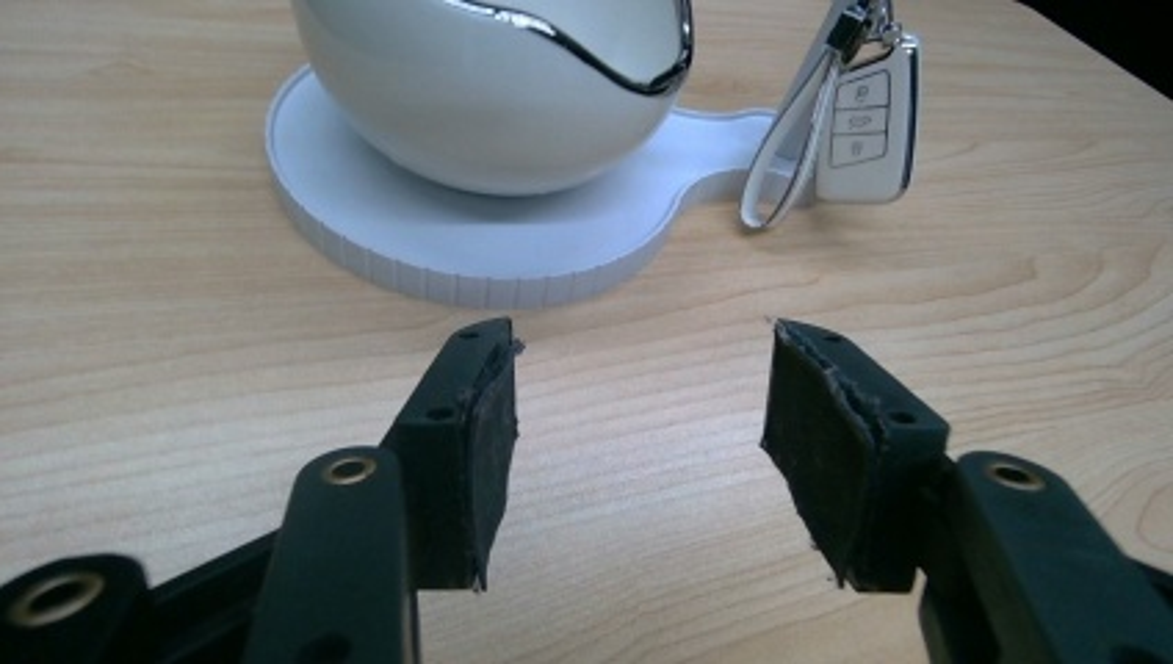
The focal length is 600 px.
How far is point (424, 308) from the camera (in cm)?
20.5
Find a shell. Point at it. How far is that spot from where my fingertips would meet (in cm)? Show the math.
Where the fingertips would meet: at (638, 372), depth: about 11.4 cm
Shell: at (499, 84), depth: about 16.4 cm
Ahead = object depth - fingertip depth = 16.4 - 11.4 = 5.0 cm
Right of the fingertips: about -3.4 cm
Down from the fingertips: about -7.5 cm
Straight-line distance = sqrt(ahead^2 + right^2 + down^2) = sqrt(5.0^2 + (-3.4)^2 + (-7.5)^2) = 9.6 cm
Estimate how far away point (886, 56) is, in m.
0.23
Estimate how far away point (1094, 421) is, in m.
0.24
